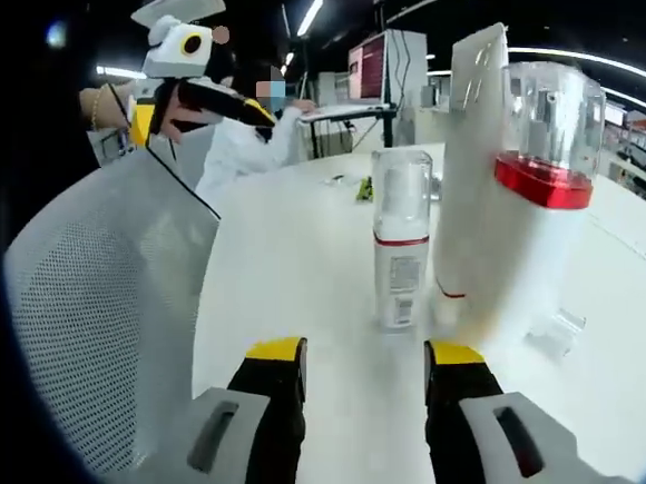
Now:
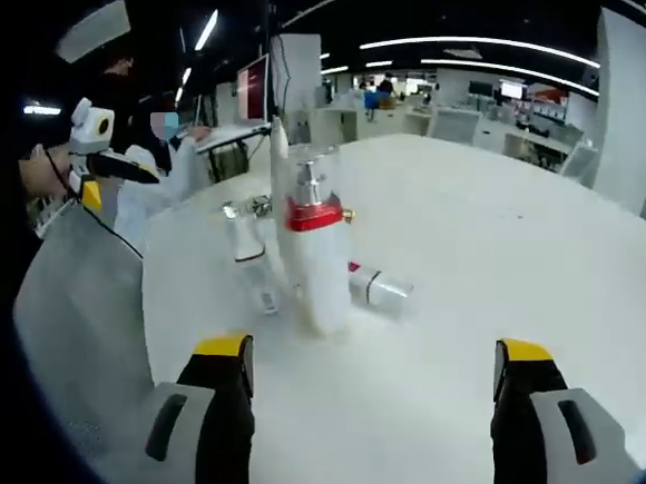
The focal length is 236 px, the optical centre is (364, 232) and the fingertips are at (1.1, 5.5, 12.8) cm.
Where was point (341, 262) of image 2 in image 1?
[557, 272]
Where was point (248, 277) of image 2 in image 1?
[389, 273]
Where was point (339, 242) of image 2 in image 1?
[577, 239]
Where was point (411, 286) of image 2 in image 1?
[583, 322]
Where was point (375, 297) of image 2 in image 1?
[541, 328]
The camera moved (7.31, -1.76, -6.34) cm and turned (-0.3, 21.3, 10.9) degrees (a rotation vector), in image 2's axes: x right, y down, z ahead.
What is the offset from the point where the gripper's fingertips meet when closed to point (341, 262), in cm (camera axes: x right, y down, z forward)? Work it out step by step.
In image 1: (557, 272)
Lens distortion: too large to triangulate
Depth ≈ 17.2 cm
Right of the camera = (x − centre x) × depth / focal length = (341 − 364) × 17.2 / 236 = -1.7 cm
Down from the camera = (y − centre y) × depth / focal length = (262 − 232) × 17.2 / 236 = 2.2 cm
From the fingertips = (right, down, depth) − fingertips = (-1.7, 2.2, 17.2) − (1.1, 5.5, 12.8) = (-2.8, -3.3, 4.4) cm
Between the fingers? no
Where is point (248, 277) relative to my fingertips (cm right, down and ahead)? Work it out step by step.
In image 1: (389, 273)
Lens distortion: too large to triangulate
Depth ≈ 18.8 cm
Right of the camera ≈ -10.2 cm
Down from the camera ≈ 4.0 cm
From the fingertips = (right, down, depth) − fingertips = (-10.2, 4.0, 18.8) − (1.1, 5.5, 12.8) = (-11.3, -1.5, 6.0) cm
Between the fingers? no
